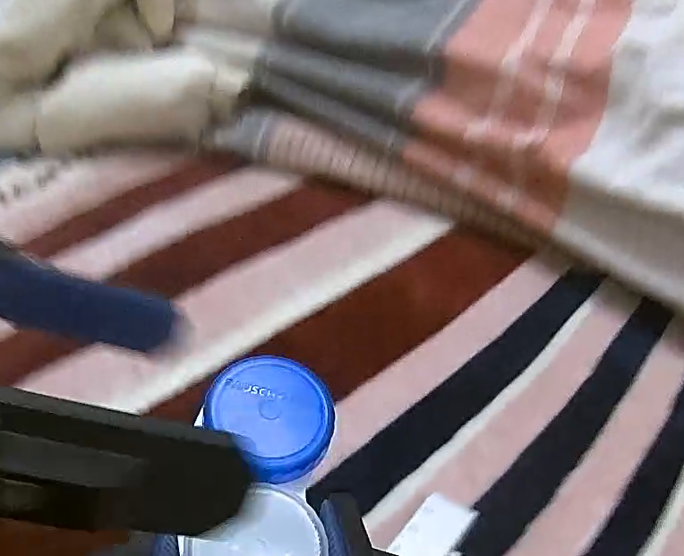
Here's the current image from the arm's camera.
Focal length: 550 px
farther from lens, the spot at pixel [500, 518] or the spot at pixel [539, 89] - The spot at pixel [539, 89]
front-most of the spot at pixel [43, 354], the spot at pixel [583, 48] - The spot at pixel [43, 354]
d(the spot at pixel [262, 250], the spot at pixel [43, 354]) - 0.194 metres
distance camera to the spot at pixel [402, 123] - 0.503 metres
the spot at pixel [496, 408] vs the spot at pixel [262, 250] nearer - The spot at pixel [496, 408]
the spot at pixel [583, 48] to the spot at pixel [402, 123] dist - 0.193 metres
